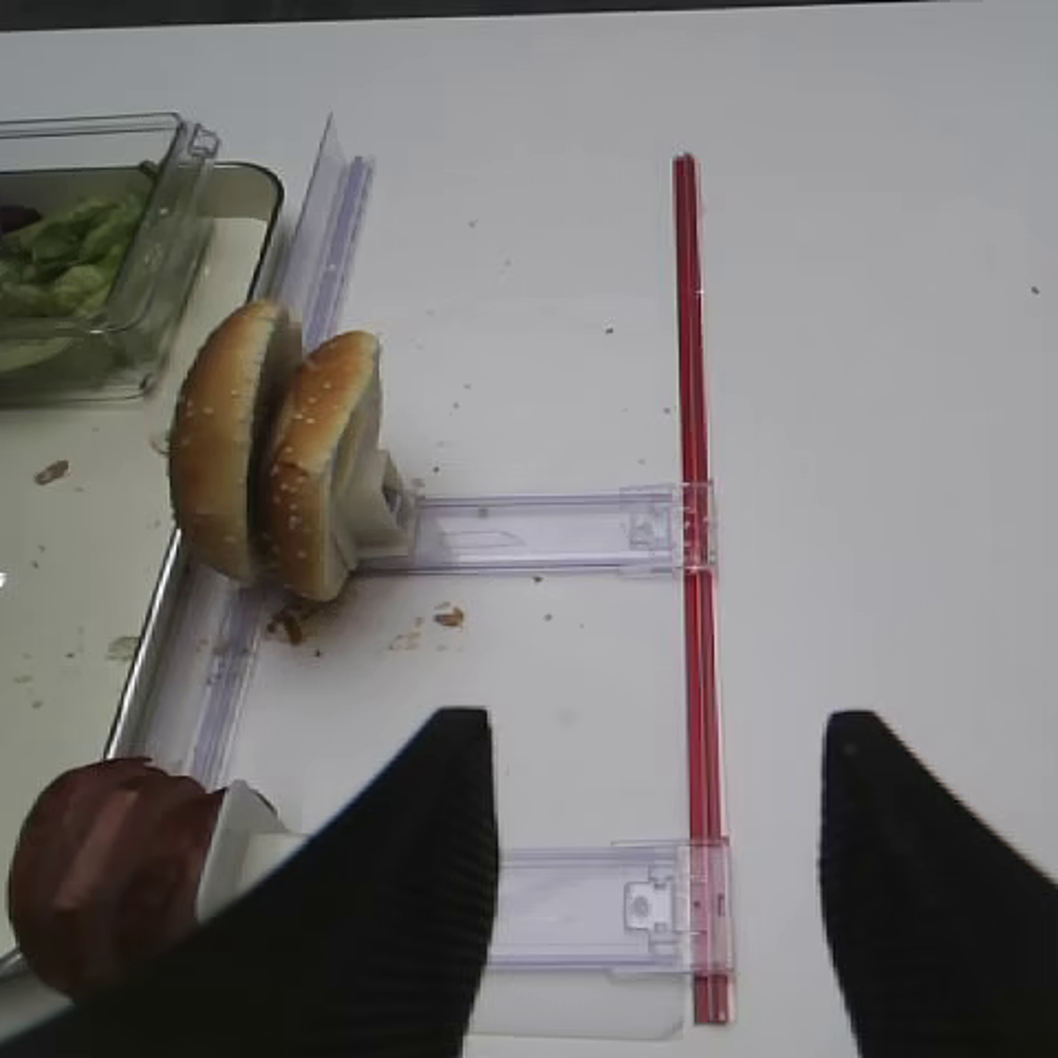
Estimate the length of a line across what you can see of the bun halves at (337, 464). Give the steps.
Actual size ≈ 8.2 cm
Opposite edges: (337, 336), (337, 594)
Size in pixels = 594 - 336 = 258 px
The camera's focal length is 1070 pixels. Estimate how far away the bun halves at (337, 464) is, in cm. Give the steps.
Depth = focal length × actual size / size in pixels = 1070 × 8.2 / 258 = 34.0 cm
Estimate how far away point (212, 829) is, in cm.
27.9
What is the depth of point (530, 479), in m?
0.404
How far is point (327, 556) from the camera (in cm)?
33.0
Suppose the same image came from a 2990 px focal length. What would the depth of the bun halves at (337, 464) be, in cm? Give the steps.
Depth = focal length × actual size / size in pixels = 2990 × 8.2 / 258 = 95.0 cm
